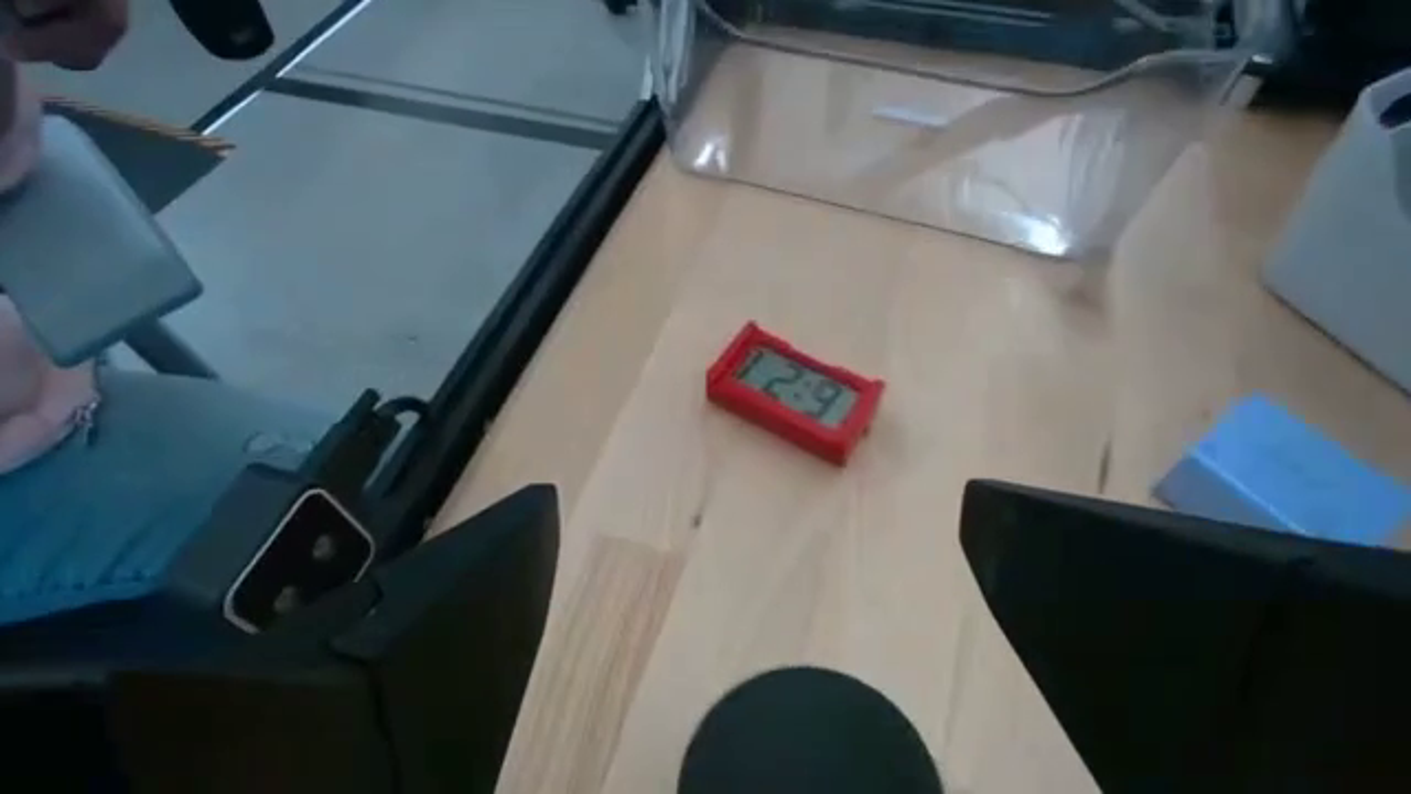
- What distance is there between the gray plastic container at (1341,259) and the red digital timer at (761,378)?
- 0.235 m
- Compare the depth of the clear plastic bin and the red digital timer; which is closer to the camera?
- the red digital timer
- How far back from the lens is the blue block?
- 0.237 m
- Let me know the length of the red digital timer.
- 0.064 m
